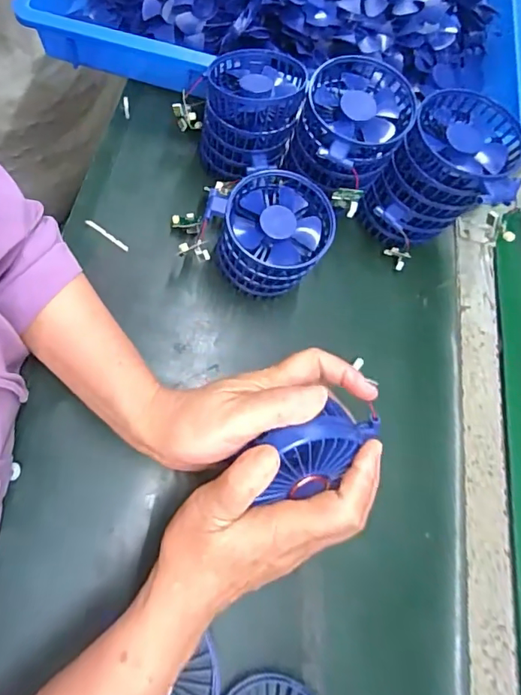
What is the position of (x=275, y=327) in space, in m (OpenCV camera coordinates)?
(0.012, -0.028, 0.487)

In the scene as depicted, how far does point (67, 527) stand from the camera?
16.77 inches

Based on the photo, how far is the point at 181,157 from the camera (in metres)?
0.492

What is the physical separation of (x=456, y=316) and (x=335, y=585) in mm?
251

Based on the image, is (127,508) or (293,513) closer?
(293,513)

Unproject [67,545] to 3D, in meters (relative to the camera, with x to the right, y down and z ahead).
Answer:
(-0.157, 0.143, 0.426)

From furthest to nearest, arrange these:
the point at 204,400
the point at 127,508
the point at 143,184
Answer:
the point at 143,184 → the point at 127,508 → the point at 204,400

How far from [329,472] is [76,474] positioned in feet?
0.690

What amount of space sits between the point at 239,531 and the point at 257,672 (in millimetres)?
154

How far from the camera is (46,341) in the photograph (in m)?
0.358

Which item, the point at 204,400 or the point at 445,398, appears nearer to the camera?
the point at 204,400

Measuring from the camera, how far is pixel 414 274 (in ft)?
1.651

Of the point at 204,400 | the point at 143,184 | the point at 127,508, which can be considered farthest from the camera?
the point at 143,184

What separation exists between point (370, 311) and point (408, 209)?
0.366ft

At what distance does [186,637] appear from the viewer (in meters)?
0.337

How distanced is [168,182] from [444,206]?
0.269 meters

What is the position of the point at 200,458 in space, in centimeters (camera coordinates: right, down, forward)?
(-4.0, 5.9, 32.5)

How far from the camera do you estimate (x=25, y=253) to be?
342 mm

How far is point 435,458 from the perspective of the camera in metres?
0.484

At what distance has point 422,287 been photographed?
1.651 ft

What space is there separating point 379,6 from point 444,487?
1.593 ft

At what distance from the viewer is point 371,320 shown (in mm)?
507
